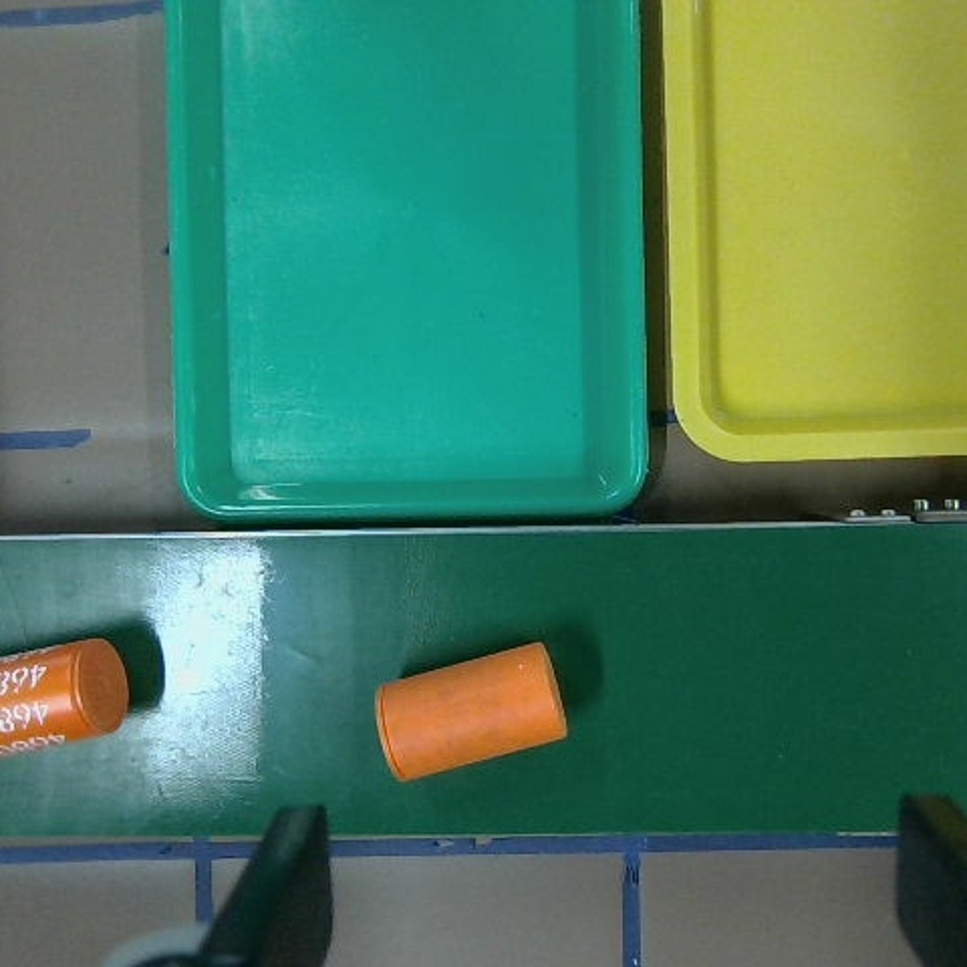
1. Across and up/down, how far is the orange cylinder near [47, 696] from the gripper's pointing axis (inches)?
It's 9.5 in left and 2.8 in down.
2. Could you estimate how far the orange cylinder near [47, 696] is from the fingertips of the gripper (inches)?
14.4 in from the fingertips.
